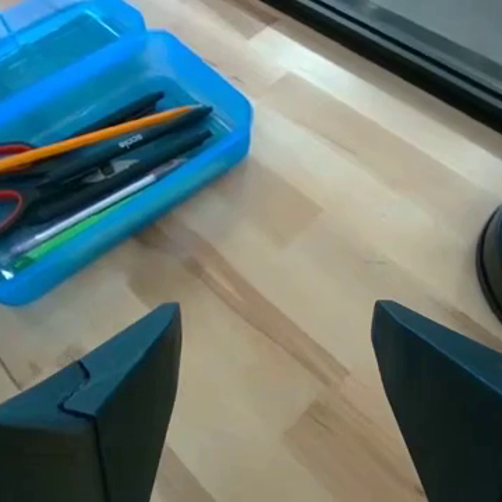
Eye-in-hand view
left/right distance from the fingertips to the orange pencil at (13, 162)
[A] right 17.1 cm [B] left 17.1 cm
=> B
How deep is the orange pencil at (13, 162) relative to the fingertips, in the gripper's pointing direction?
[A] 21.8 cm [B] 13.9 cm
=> A
